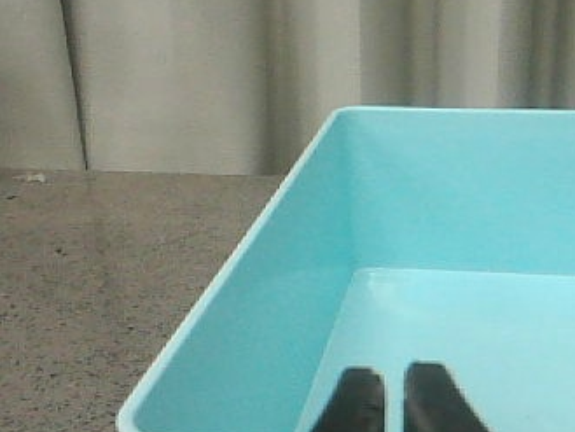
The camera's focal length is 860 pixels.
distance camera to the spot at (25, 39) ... 707 millimetres
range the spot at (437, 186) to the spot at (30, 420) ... 241 millimetres
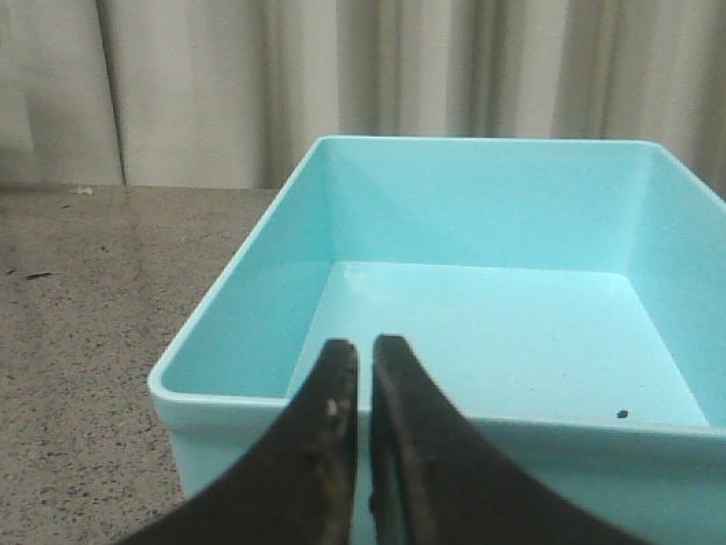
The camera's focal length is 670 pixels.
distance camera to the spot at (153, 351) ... 432 millimetres
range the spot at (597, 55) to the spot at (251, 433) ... 542 millimetres
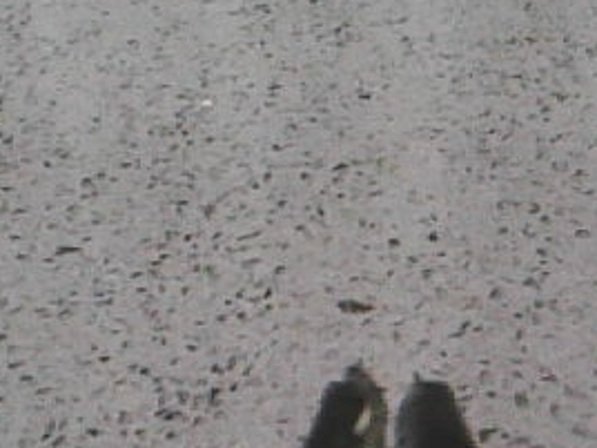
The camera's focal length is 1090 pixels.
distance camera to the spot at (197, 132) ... 233 millimetres
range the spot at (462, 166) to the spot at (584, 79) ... 44 millimetres
